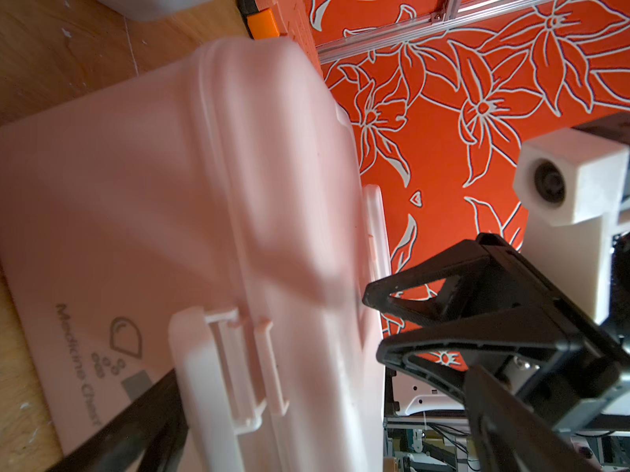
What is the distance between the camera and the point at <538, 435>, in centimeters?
6.3 centimeters from the camera.
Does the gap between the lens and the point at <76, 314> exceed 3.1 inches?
Yes
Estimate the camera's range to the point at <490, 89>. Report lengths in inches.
Estimated at 25.9 inches.
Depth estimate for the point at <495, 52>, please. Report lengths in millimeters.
648 millimeters.
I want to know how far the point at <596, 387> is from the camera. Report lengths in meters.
That's 0.110 meters.
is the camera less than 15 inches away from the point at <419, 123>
No
